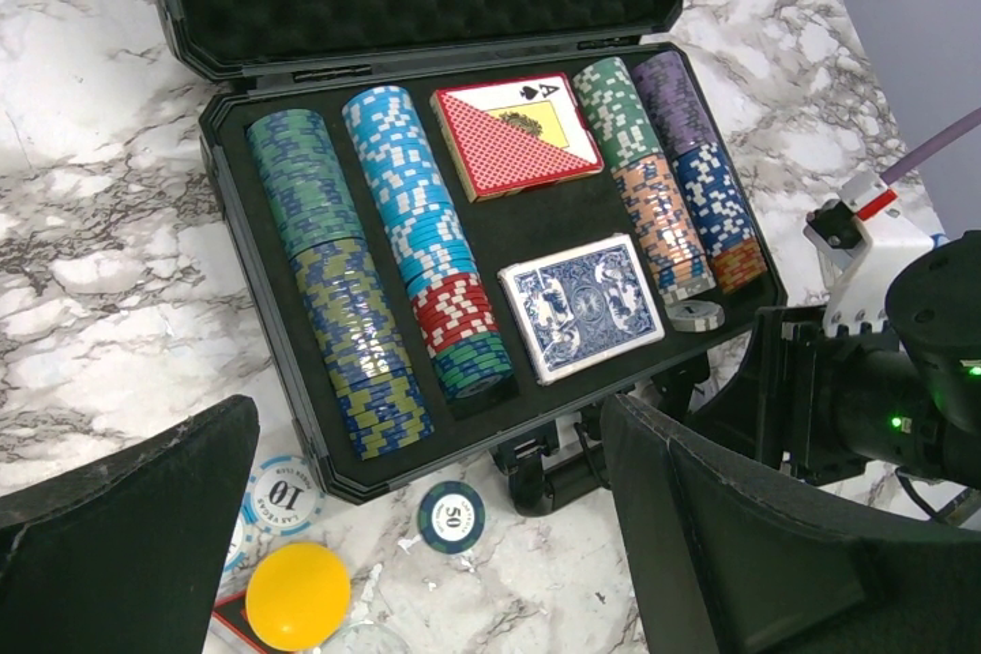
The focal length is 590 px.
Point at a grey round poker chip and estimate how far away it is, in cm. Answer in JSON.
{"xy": [694, 314], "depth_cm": 36.7}
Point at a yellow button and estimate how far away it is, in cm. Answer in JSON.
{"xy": [300, 582], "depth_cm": 28.8}
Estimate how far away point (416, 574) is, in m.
0.33
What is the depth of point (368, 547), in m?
0.32
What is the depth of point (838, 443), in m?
0.32
